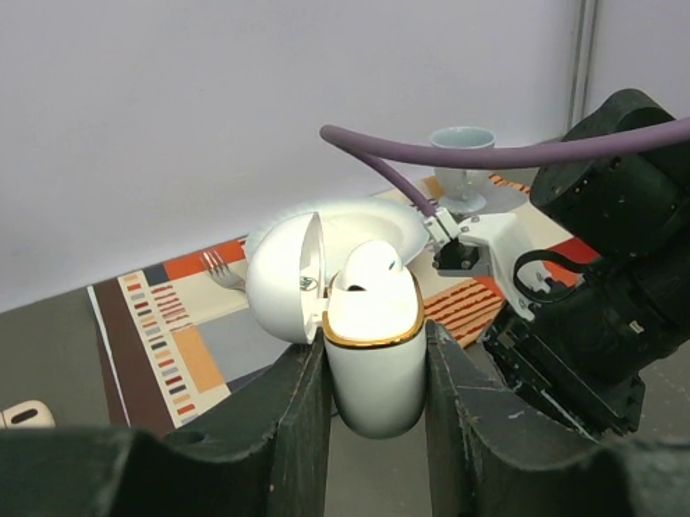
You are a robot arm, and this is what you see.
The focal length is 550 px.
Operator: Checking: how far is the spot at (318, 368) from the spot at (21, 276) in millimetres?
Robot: 658 mm
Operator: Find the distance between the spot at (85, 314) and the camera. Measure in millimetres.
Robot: 602 mm
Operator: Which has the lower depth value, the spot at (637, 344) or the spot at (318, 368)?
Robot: the spot at (318, 368)
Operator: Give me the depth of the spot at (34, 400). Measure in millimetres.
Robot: 460 mm
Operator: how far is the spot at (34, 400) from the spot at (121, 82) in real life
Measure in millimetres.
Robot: 353 mm
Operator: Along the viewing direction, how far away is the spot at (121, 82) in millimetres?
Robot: 622 mm
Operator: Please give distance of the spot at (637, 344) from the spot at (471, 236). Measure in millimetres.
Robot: 107 mm
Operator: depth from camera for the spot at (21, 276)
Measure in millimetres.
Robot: 653 mm
